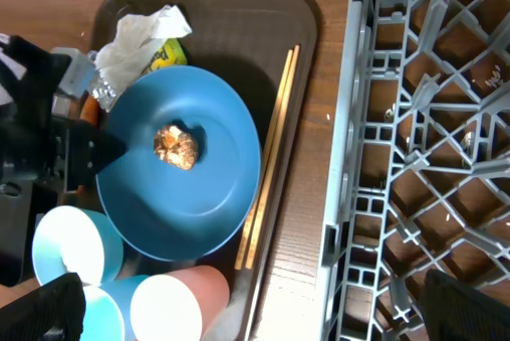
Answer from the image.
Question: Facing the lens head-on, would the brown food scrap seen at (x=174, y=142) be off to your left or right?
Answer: right

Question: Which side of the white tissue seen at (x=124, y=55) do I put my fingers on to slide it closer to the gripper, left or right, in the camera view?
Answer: left

